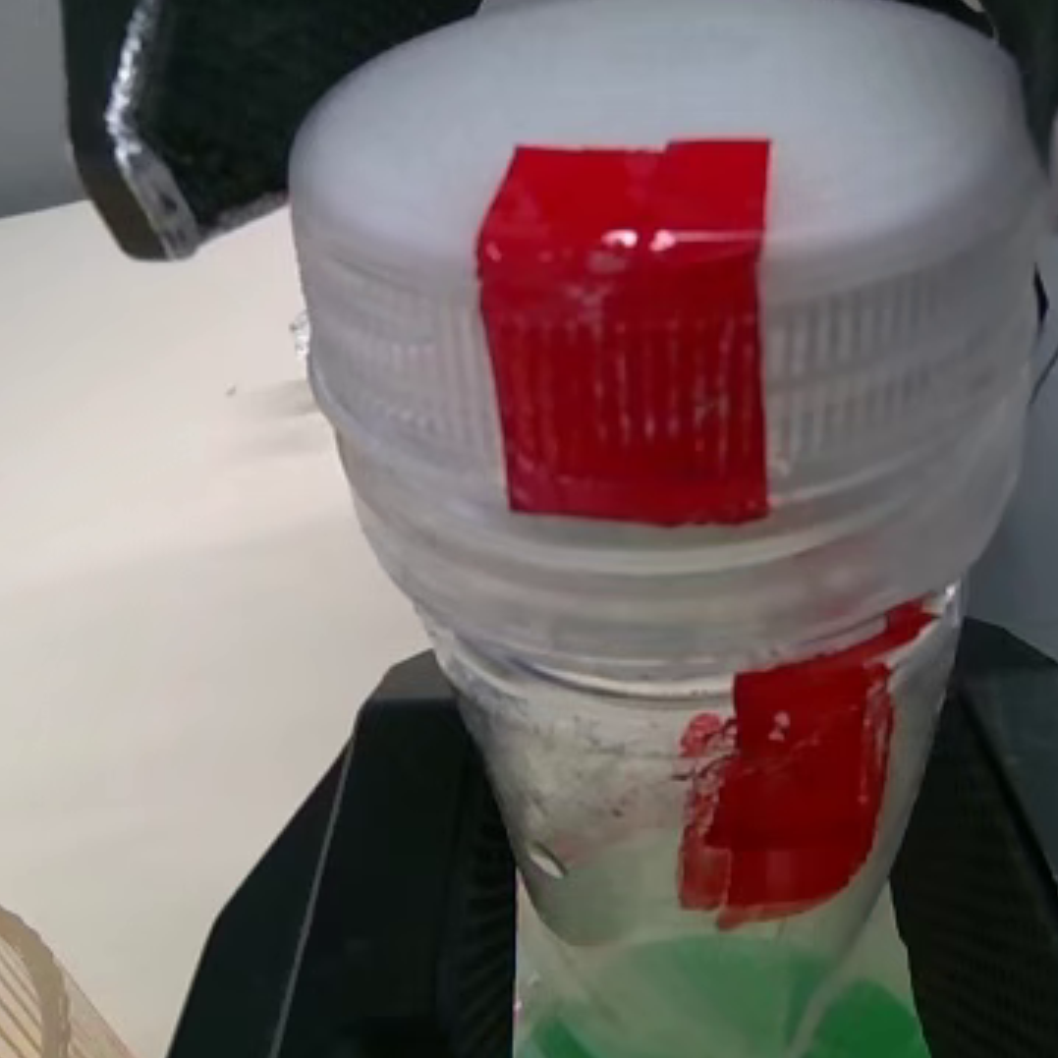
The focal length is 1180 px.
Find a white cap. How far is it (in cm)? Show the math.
Location: (502, 582)
Edges: (310, 322), (1032, 322)
Size in pixels = 1032 - 310 = 722 px
Actual size: about 3.5 cm
Depth = focal length * actual size / size in pixels = 1180 * 3.5 / 722 = 5.7 cm
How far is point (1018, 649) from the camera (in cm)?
7.3
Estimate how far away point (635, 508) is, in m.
0.05
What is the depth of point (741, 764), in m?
0.06
